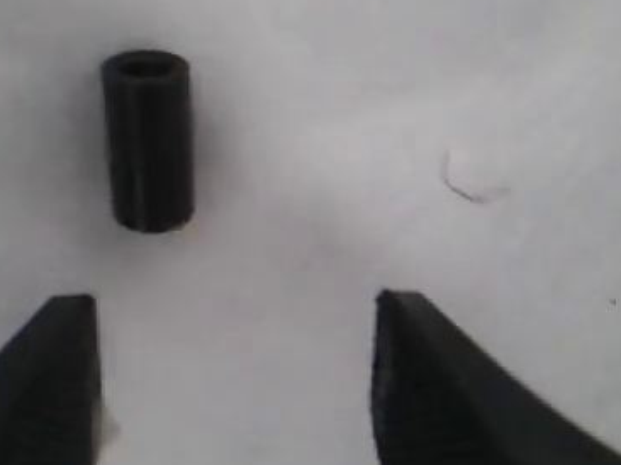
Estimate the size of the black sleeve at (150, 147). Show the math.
Actual span ≈ 4.0 cm
Endpoints: (143, 49), (157, 233)
Apparent span = √((157 - 143)² + (233 - 49)²) = 185 px
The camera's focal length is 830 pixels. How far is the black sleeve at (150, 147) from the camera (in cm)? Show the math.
Depth = focal length × actual span / apparent span = 830 × 4.0 / 185 = 17.9 cm
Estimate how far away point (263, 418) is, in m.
0.24
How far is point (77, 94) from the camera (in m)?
0.18
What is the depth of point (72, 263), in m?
0.20
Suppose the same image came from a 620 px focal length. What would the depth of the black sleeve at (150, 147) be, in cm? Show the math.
Depth = focal length × actual span / apparent span = 620 × 4.0 / 185 = 13.4 cm
